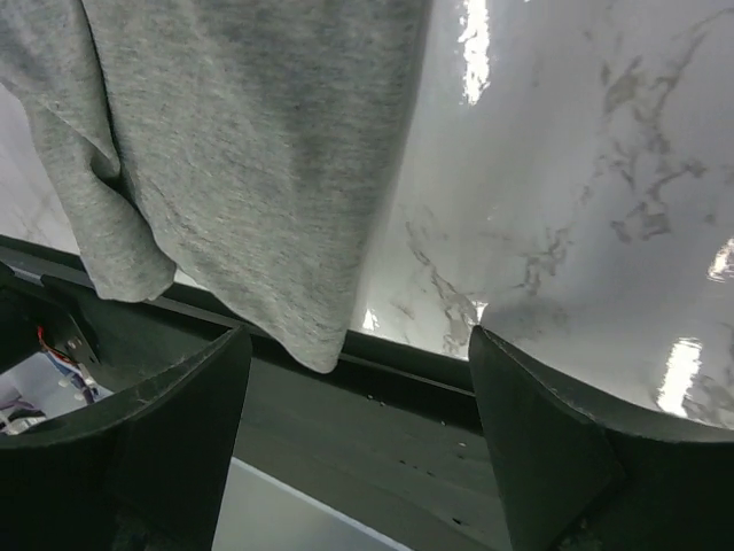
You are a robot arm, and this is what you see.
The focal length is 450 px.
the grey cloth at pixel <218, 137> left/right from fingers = Left by 5.0 centimeters
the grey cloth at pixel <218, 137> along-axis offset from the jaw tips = 6.2 centimeters
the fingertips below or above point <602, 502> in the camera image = Above
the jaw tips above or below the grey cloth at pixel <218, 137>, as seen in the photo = Below
